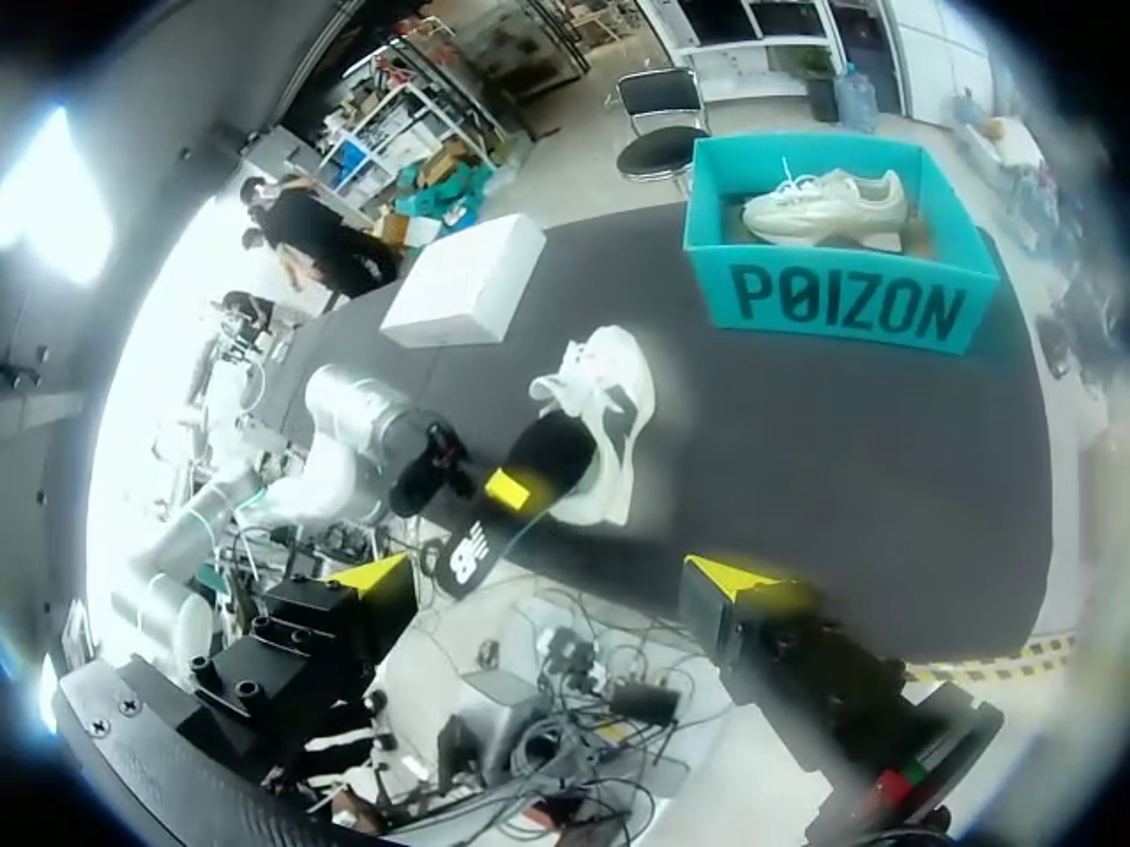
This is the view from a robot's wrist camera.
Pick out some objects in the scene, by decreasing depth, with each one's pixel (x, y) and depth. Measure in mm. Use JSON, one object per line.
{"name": "cardboard box", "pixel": [394, 226], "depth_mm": 3074}
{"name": "cardboard box", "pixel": [442, 164], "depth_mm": 2651}
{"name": "white storage shelf", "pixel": [419, 134], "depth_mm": 2548}
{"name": "white box", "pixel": [467, 286], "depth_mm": 700}
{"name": "white sneaker", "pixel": [604, 382], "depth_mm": 469}
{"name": "black shoe insole", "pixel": [549, 457], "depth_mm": 394}

